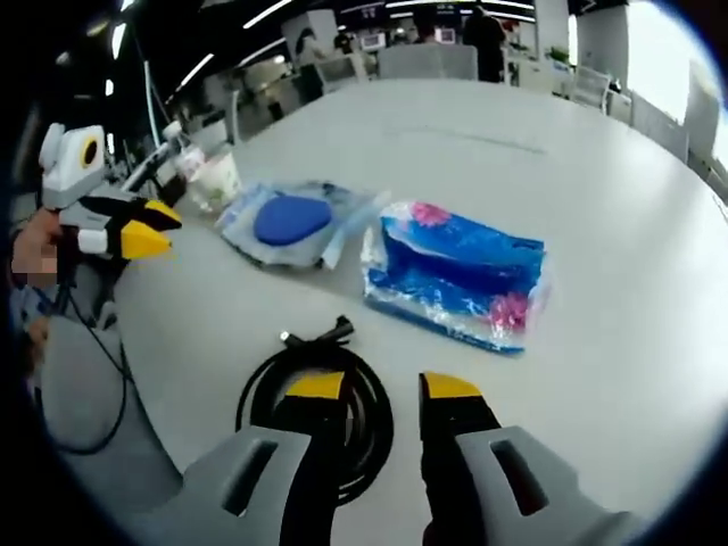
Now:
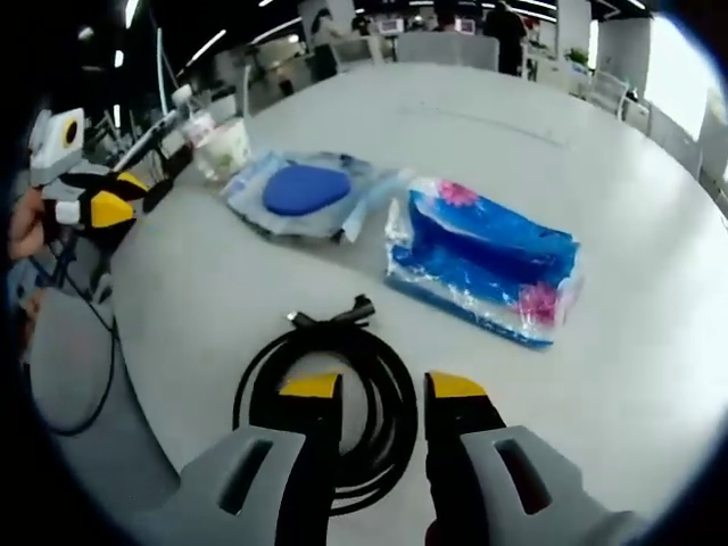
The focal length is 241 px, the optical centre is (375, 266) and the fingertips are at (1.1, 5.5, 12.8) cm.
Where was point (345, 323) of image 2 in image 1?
[329, 341]
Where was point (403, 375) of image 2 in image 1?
[379, 389]
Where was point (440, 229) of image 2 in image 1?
[411, 251]
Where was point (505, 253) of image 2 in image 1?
[473, 269]
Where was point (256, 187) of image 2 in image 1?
[247, 218]
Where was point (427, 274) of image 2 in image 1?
[401, 293]
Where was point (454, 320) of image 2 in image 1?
[428, 334]
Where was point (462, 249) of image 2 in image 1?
[433, 268]
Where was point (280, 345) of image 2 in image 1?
[273, 362]
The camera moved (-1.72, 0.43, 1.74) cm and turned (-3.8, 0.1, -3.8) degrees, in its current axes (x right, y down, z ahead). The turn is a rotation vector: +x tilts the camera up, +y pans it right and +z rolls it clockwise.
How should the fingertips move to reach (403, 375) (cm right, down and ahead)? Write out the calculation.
Same point in image 1: (379, 389)
Lens distortion: small
Corrected for the turn = (379, 389) rotated by (3.8, -0.1, 3.8) degrees = (371, 369)
Parallax in x = 371 - 403 = -32 px
Pixels from centre = 371 - 375 = -4 px
Depth = (focal length * move right - pixels from centre * move ahead) / parallax = (241 * (-1.72) - (-4) * 1.74) / (-32) = (-414.52 - (-6.96)) / (-32) = -407.56 / (-32) = 12.7 cm
Right of the camera ≈ 1.6 cm
Down from the camera ≈ 6.3 cm
Offset = (right, down, depth) - fingertips = (1.6, 6.3, 12.7) - (1.1, 5.5, 12.8) = (0.5, 0.8, -0.1) cm
If I closed now, would that point be between the fingertips? yes
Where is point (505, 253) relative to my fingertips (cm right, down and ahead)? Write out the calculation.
Same point in image 1: (473, 269)
Lens distortion: too large to triangulate
Estimated depth ≈ 14.2 cm
Right of the camera ≈ 8.5 cm
Down from the camera ≈ -0.9 cm
Offset = (right, down, depth) - fingertips = (8.5, -0.9, 14.2) - (1.1, 5.5, 12.8) = (7.4, -6.4, 1.4) cm
If I closed now, would that point be between the fingertips? no
